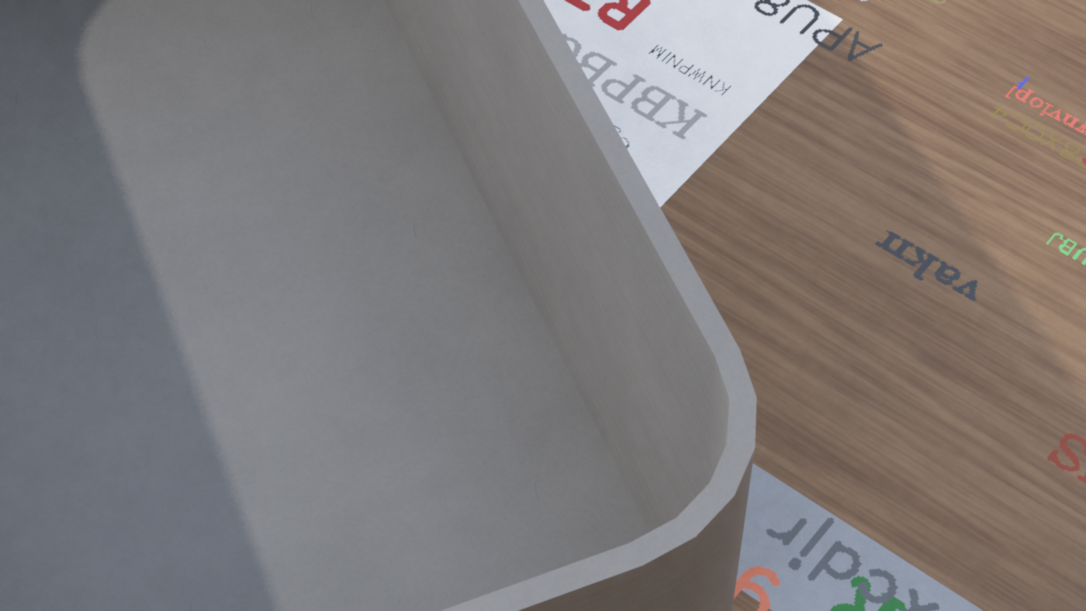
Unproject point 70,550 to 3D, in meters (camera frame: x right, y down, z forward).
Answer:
(-0.094, 0.049, 0.415)

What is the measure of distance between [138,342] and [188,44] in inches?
3.40

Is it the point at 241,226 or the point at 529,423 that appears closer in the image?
the point at 529,423

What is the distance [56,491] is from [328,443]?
56 millimetres

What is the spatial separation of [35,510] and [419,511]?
0.077m

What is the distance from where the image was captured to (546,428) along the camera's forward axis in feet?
1.416

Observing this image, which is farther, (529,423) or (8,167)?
(8,167)

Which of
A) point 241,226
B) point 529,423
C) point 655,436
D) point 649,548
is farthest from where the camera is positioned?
point 241,226

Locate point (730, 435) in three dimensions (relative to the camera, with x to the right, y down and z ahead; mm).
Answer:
(29, 20, 327)

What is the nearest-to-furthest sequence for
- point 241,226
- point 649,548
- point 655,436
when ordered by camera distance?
point 649,548 < point 655,436 < point 241,226

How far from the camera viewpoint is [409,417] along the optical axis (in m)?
0.433

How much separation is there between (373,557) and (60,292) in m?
0.097

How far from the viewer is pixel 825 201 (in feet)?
1.543

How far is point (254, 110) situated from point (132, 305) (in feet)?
0.196

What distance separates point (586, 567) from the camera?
1.029ft

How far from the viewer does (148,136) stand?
0.479 m

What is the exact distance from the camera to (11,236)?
18.20 inches

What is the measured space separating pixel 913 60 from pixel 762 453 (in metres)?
0.118

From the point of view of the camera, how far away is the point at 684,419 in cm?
36.5

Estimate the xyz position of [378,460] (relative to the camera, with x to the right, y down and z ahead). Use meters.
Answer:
(-0.034, 0.032, 0.427)

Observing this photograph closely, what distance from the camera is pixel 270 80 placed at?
0.489 metres

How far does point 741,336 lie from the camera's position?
0.449 meters
